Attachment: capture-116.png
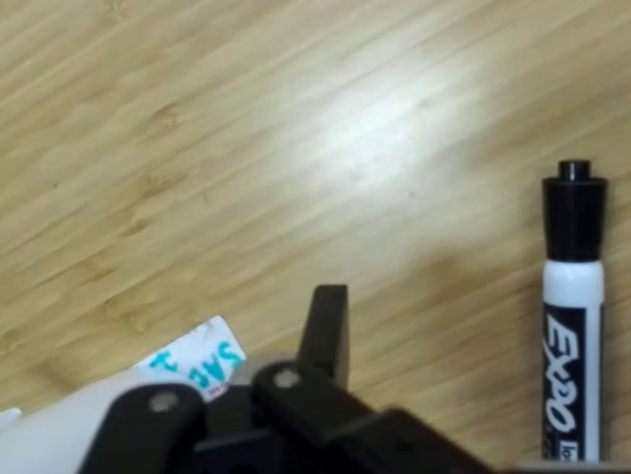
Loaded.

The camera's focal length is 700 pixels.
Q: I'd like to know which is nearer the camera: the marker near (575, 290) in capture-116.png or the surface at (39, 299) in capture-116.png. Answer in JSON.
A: {"value": "marker near (575, 290) in capture-116.png"}
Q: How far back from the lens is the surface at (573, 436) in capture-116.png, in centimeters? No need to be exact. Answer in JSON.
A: {"value_cm": 19}
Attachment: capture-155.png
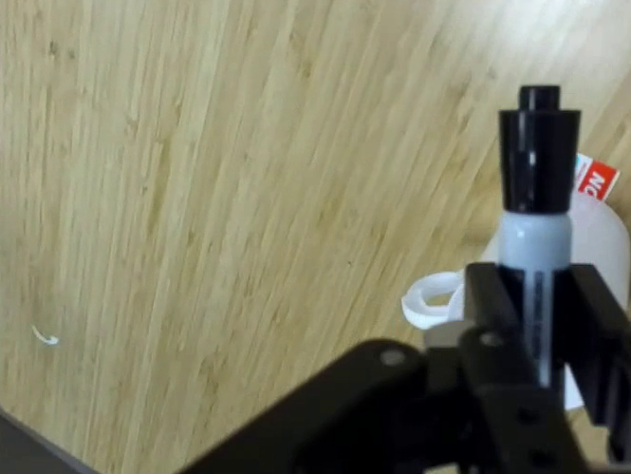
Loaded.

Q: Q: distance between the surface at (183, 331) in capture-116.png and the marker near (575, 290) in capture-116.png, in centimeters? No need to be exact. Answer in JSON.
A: {"value_cm": 13}
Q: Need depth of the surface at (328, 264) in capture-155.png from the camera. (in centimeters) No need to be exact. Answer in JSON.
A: {"value_cm": 41}
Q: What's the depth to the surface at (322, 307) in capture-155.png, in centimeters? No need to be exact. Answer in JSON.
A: {"value_cm": 43}
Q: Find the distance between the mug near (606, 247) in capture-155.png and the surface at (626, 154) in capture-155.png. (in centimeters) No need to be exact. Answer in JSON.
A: {"value_cm": 5}
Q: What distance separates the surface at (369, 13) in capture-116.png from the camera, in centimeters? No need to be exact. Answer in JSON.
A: {"value_cm": 20}
